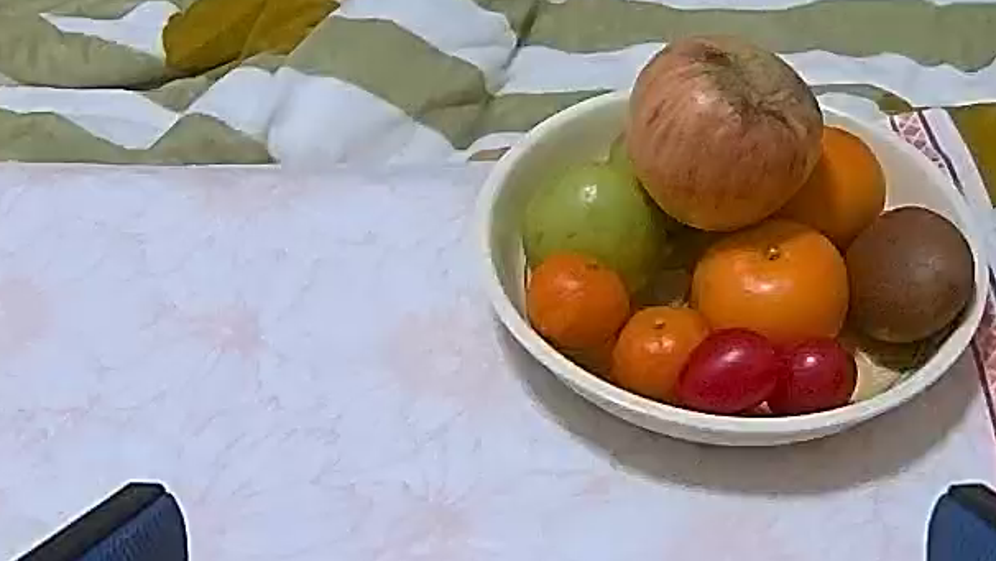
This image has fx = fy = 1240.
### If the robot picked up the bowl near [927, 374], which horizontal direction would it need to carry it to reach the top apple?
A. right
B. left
B.

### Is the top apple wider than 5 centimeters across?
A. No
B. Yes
B.

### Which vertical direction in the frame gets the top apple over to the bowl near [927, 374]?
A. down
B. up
A.

